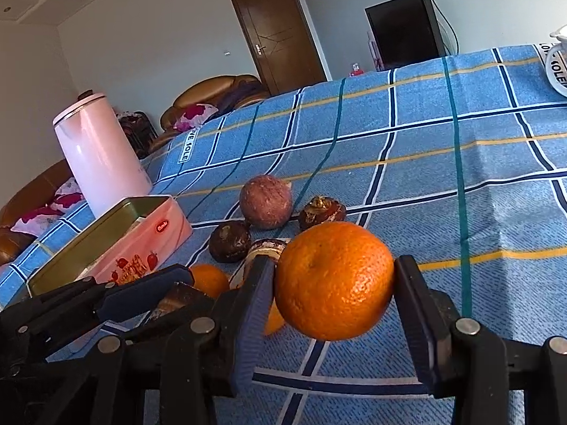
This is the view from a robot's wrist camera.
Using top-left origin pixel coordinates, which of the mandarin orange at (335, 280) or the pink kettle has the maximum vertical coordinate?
The mandarin orange.

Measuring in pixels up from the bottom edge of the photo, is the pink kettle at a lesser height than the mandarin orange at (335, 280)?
No.

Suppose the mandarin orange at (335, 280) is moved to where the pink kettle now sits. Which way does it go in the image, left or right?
Left.

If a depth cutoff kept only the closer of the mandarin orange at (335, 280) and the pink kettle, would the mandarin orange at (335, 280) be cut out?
No.

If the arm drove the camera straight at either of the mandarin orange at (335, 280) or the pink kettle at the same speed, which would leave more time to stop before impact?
The pink kettle.

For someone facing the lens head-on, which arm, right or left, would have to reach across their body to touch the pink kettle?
Left.

